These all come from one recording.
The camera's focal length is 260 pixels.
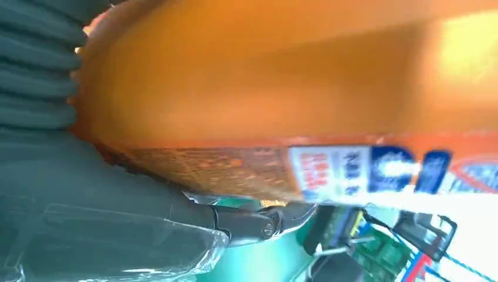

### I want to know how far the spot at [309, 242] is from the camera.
25.2in

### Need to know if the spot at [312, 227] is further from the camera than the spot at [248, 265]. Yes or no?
yes

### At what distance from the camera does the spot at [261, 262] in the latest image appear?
22.0in

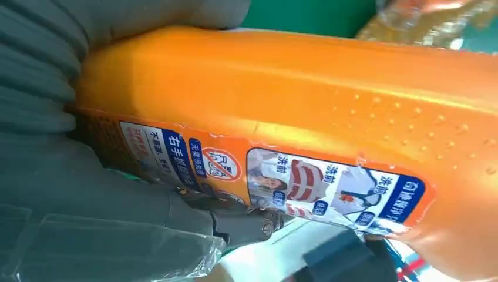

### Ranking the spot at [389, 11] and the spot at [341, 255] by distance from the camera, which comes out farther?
the spot at [341, 255]

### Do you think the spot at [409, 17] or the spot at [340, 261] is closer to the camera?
the spot at [409, 17]

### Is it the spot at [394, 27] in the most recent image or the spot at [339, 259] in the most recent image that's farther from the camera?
the spot at [339, 259] in the most recent image

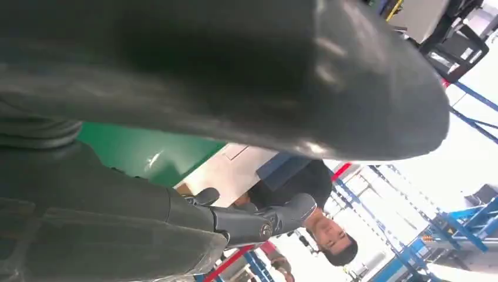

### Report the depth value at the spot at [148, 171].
23.9in

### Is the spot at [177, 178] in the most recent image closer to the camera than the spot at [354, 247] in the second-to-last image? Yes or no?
yes

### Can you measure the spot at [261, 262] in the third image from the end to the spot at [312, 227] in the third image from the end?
6.3in

